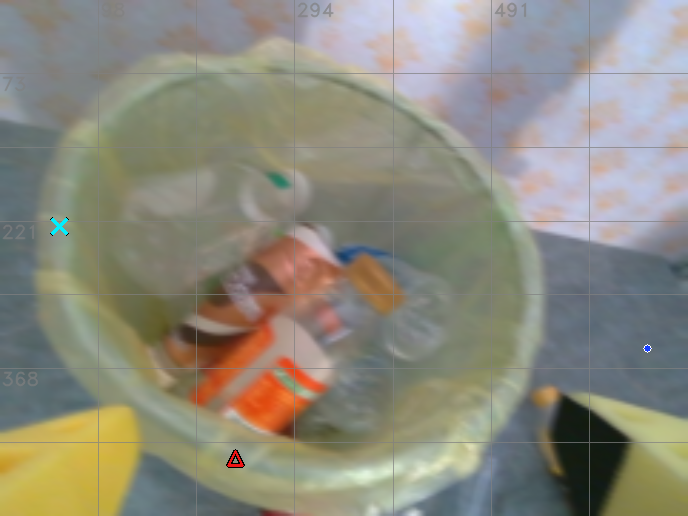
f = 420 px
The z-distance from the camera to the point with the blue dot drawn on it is 25.7 in.
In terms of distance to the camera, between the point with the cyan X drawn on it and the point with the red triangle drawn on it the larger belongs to the point with the cyan X drawn on it.
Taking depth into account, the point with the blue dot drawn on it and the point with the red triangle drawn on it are 28.4 in apart.
